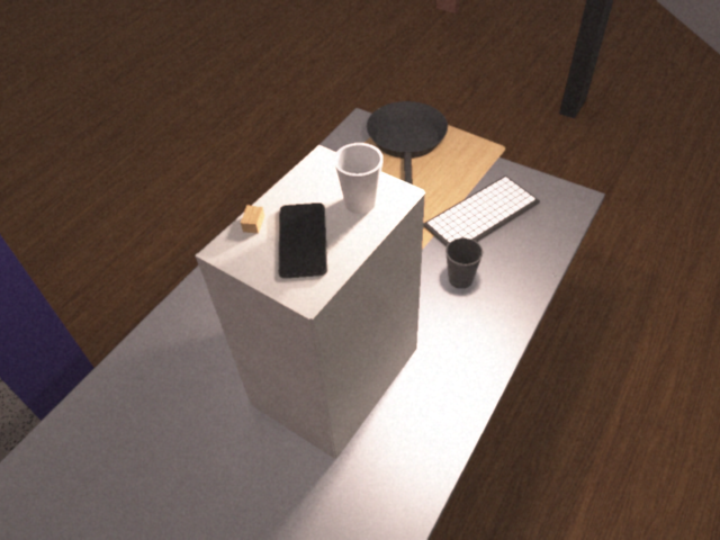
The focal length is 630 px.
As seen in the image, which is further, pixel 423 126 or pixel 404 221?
pixel 423 126

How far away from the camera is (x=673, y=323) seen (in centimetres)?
237.9

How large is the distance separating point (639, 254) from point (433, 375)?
5.412ft

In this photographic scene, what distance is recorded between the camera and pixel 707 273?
2.527 meters

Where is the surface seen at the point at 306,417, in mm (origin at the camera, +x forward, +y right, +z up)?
(1171, -99, -275)

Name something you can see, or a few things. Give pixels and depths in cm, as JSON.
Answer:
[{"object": "keyboard", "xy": [482, 212], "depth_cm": 163.5}, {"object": "pan", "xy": [406, 132], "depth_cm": 188.2}, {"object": "block", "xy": [252, 219], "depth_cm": 97.7}, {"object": "phone", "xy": [302, 241], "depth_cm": 96.1}]

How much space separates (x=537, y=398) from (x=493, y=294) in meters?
0.881

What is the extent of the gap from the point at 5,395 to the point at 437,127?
1462 mm

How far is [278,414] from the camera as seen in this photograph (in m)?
1.258

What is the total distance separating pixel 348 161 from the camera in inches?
38.94

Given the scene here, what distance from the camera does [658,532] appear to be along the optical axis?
6.207 ft

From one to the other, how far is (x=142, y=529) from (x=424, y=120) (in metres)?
1.332

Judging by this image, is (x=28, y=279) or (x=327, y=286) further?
(x=28, y=279)

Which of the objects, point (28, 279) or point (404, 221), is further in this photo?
point (28, 279)

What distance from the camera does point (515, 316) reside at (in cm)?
143.7

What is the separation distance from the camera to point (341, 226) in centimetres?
98.9

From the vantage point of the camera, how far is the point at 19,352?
6.062ft

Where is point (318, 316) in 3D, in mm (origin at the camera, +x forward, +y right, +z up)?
(890, -58, -66)
